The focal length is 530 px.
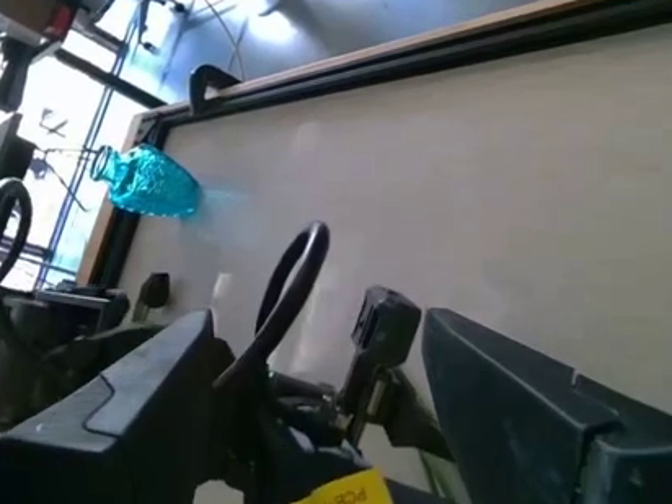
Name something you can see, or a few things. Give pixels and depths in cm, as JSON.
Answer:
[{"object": "yellow label", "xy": [335, 503], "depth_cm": 21.3}]

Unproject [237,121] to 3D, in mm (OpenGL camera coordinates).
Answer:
(-127, 167, -662)

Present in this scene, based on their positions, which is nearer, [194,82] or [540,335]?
[540,335]

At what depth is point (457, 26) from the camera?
44.9 cm

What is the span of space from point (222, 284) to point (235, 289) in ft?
0.090

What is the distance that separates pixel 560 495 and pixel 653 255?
0.906 feet

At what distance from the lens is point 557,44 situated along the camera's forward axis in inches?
15.03

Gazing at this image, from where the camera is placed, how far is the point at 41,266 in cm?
291.0

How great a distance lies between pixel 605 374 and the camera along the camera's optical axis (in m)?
0.299

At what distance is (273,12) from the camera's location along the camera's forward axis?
245.3 centimetres

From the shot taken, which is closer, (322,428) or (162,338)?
(162,338)

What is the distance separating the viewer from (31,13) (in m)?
1.989

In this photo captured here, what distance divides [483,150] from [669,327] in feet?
0.553

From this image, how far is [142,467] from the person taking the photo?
0.202ft

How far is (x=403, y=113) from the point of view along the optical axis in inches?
18.30

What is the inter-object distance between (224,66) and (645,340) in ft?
8.573

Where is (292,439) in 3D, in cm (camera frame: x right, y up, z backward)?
(-1.9, -8.0, -22.6)

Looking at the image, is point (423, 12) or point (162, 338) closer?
point (162, 338)
